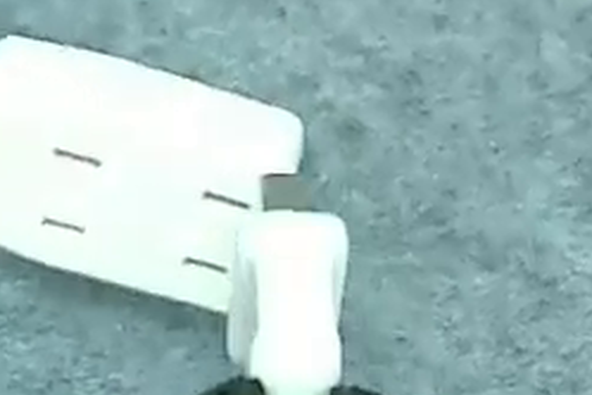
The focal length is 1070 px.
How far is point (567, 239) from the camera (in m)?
0.181
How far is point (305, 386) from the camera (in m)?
0.131
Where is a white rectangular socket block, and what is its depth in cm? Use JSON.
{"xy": [103, 167], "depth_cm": 15.1}
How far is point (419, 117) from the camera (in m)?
0.169
